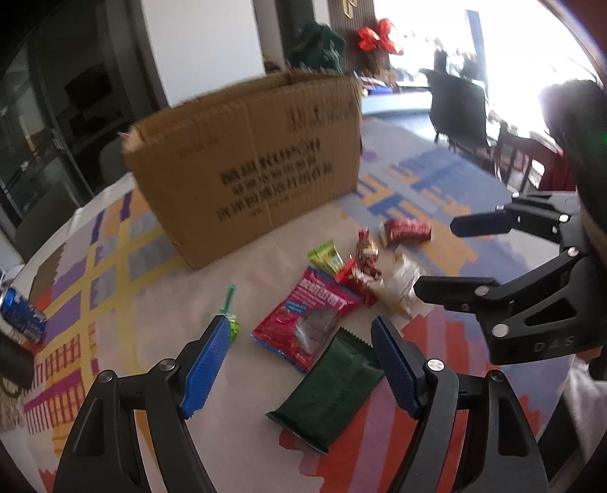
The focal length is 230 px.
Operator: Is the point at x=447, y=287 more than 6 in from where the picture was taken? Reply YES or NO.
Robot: NO.
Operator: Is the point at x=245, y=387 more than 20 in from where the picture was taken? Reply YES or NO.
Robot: NO.
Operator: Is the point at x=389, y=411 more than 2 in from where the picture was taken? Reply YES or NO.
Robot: YES.
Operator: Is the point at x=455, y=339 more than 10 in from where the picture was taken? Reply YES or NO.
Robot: NO.
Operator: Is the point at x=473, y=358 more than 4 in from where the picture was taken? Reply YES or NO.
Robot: YES.
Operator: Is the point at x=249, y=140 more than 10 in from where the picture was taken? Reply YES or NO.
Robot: NO.
